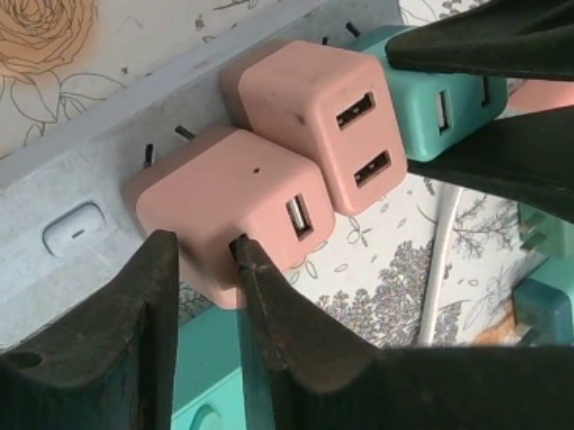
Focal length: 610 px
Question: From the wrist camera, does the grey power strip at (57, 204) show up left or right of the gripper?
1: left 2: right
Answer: 1

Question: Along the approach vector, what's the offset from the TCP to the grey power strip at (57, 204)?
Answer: 2.1 cm

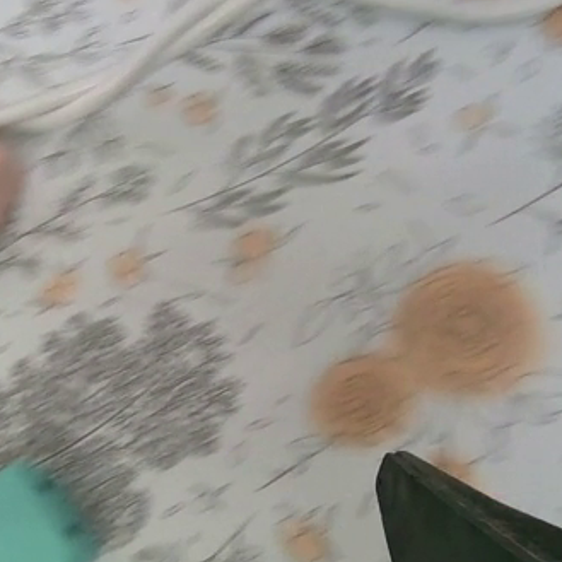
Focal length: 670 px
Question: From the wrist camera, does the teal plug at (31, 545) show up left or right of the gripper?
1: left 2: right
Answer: 1

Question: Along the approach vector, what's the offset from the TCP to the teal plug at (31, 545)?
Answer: 1.4 cm

